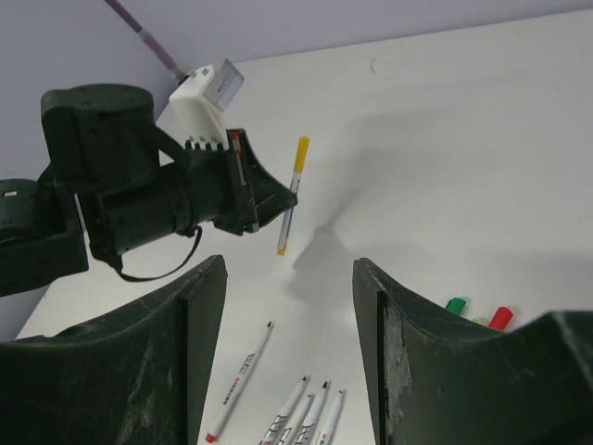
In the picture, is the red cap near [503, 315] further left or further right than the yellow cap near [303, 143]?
Right.

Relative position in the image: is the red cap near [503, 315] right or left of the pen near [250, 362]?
Right.

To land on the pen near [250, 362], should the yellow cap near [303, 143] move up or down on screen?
Down.

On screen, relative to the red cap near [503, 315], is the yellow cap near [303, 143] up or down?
Up.

